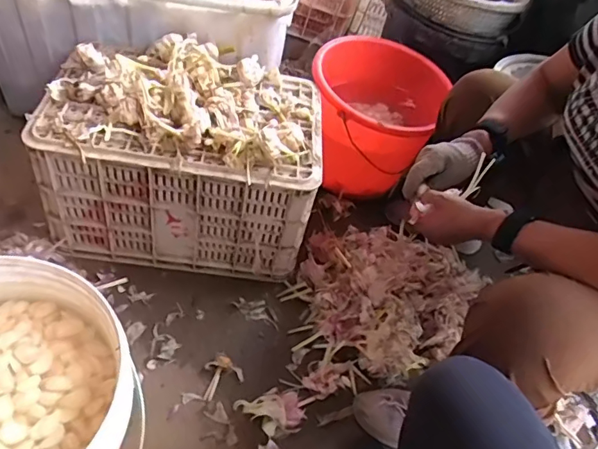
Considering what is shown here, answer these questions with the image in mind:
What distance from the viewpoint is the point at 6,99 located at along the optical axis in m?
1.173

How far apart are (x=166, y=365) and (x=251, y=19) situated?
0.698 m

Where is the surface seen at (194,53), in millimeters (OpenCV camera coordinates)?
(-200, -328, 925)

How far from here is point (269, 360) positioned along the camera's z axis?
0.936 metres

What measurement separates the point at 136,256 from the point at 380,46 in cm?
73.3

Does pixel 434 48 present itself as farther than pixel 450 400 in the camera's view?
Yes

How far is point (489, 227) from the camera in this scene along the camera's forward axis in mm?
652

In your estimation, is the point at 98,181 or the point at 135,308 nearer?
the point at 98,181

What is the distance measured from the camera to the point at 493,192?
958 mm

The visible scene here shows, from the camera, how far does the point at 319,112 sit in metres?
0.983

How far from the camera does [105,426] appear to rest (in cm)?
51.7

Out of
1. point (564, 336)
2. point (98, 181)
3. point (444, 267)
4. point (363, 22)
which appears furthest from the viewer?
point (363, 22)

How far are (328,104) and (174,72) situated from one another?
1.037ft

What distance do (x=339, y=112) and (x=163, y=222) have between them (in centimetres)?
42.5

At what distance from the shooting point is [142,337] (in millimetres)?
914

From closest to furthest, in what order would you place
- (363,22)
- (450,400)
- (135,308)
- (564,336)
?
(450,400) → (564,336) → (135,308) → (363,22)

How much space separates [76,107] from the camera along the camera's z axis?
0.852m

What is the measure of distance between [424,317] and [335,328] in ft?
0.632

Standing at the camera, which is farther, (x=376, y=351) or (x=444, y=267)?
(x=444, y=267)

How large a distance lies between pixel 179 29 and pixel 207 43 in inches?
2.99

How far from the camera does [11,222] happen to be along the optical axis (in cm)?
100.9

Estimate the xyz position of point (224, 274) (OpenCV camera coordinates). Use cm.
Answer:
(-15.8, 10.7, 102.5)

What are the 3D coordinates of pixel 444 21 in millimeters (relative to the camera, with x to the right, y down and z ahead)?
(350, -487, 1156)
